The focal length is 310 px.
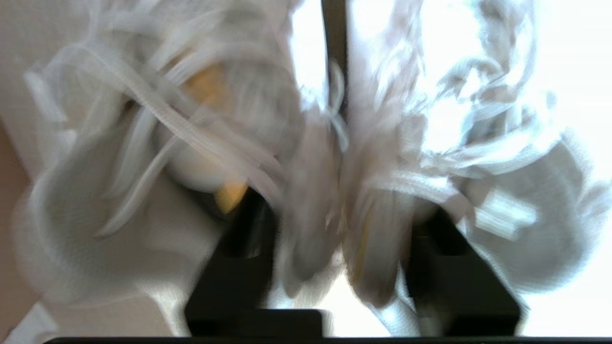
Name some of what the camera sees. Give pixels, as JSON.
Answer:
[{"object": "shoes", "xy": [143, 191]}]

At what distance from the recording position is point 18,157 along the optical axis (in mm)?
212
